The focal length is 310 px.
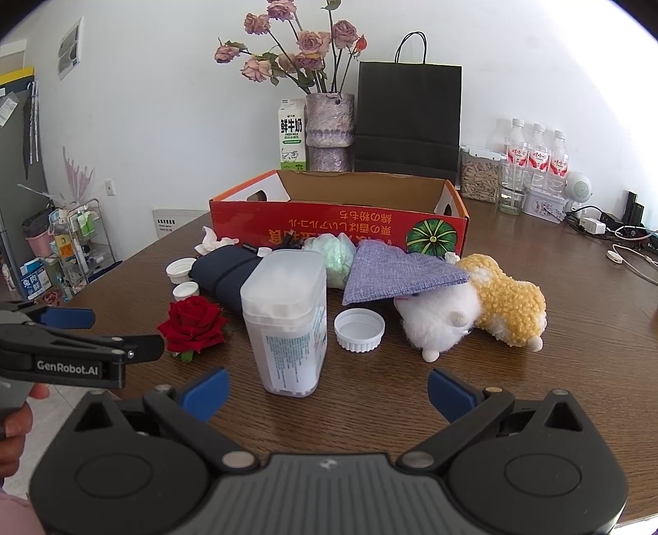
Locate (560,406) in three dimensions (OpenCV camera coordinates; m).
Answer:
(0.068, 0.032, 0.067)

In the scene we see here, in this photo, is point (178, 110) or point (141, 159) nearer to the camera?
point (178, 110)

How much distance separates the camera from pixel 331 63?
621mm

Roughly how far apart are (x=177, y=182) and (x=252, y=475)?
132.9cm

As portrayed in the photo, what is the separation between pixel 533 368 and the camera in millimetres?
216

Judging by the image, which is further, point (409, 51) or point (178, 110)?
point (178, 110)

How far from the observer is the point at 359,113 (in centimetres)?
65.0

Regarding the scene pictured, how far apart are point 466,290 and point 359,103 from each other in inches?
24.56

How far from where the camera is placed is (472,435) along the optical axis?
0.063m

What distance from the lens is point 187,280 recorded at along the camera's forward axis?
34.1 centimetres

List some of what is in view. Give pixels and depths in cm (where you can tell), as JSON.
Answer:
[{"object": "dark blue pouch", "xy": [224, 273], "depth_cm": 29.7}, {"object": "open red cardboard box", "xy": [329, 230]}, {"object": "purple cloth", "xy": [394, 271]}, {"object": "green bag", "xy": [335, 257], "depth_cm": 29.0}, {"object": "plush toy", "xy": [472, 309], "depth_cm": 22.4}, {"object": "frosted plastic jar", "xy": [287, 321], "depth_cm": 16.8}]

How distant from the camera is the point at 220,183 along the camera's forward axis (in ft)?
3.394

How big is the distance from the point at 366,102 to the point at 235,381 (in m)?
0.695

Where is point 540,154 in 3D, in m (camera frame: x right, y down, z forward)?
(0.532, -0.361, 0.574)

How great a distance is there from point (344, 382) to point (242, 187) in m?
0.366

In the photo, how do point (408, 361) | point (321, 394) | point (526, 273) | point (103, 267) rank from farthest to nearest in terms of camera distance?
1. point (103, 267)
2. point (526, 273)
3. point (408, 361)
4. point (321, 394)

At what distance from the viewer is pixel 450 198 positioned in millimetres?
428

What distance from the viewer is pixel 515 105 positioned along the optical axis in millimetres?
569
